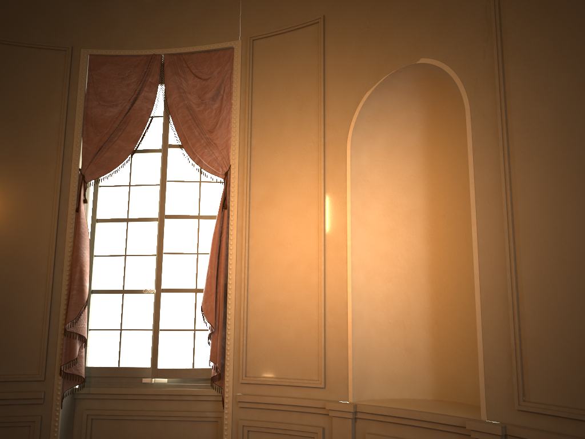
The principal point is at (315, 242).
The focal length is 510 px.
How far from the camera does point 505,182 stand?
2.79m

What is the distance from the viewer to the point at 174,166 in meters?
4.35

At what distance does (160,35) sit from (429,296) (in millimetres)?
3202

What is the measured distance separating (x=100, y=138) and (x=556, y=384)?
3.81 meters

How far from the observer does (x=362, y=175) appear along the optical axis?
372 cm

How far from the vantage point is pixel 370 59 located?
3.66 m

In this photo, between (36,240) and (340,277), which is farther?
(36,240)

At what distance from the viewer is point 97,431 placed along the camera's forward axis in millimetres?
4149

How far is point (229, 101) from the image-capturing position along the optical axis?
4.23m

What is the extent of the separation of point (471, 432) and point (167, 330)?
2.49m

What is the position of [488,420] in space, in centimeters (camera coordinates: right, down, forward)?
(94, 96, 275)

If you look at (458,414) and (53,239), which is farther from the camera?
(53,239)

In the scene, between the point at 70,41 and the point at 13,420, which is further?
the point at 70,41

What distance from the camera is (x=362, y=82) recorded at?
368 cm

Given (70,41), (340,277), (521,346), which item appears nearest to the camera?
(521,346)

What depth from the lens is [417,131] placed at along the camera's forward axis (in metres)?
3.79

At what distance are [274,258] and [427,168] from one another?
4.34ft

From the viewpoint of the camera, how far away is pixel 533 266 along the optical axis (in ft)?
8.60

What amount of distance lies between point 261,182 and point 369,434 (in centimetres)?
202

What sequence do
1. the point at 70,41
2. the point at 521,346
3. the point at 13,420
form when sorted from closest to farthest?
1. the point at 521,346
2. the point at 13,420
3. the point at 70,41

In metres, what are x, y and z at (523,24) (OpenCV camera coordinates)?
(1.15, -1.21, 2.80)

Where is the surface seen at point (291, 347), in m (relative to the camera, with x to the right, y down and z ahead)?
(-0.18, 0.76, 3.69)

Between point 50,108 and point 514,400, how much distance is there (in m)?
4.17
